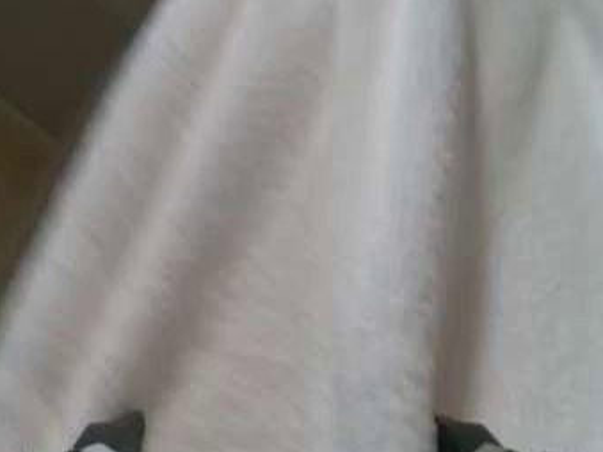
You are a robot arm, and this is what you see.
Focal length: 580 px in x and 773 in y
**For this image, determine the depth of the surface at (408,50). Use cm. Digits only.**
37.6

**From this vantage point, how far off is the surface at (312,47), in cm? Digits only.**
40.3

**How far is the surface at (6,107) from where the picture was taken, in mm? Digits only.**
1055

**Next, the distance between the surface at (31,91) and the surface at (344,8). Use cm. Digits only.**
82.2

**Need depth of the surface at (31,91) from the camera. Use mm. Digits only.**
1044

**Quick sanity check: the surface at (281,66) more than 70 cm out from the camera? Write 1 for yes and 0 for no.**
0

